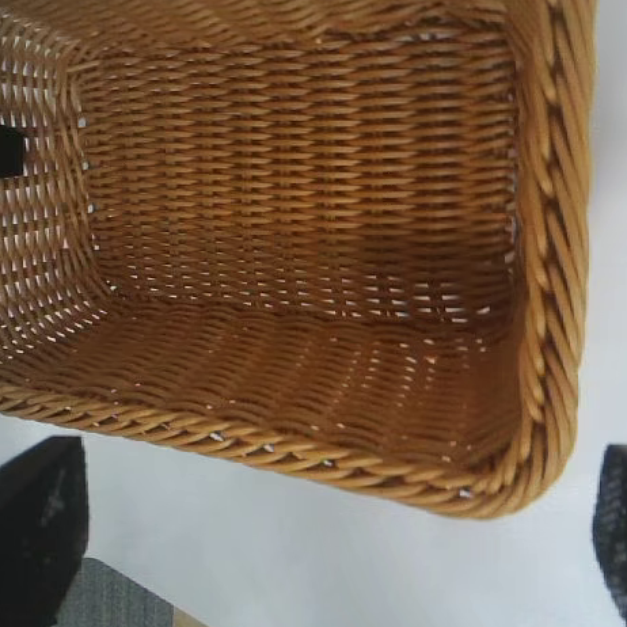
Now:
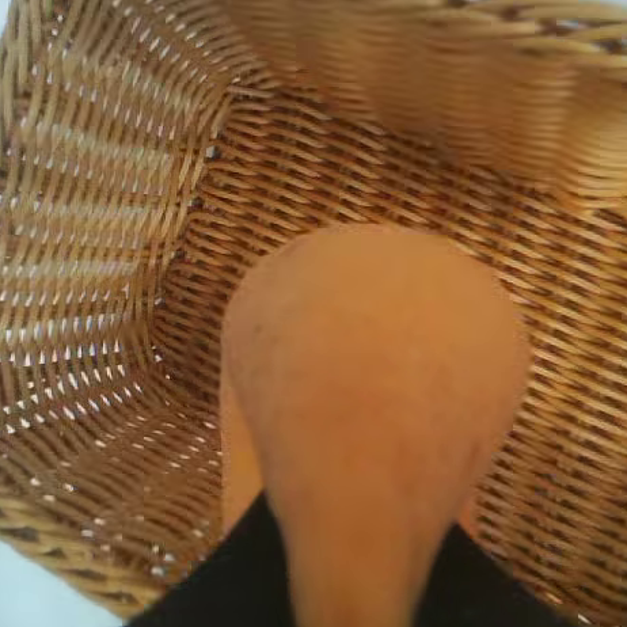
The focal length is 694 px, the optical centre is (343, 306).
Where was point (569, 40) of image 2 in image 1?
out of view
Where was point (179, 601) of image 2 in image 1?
on the gripper
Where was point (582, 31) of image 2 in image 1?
out of view
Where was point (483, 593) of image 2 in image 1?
on the gripper
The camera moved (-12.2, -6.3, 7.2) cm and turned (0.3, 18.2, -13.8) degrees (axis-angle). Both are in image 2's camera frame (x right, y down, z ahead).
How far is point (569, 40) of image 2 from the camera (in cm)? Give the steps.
Match in image 1: out of view, so can't triangulate
Depth by eye ≈ 16.1 cm
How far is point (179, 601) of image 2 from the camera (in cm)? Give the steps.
Match in image 1: it moves with the camera, so can't triangulate
Depth by eye ≈ 7.1 cm
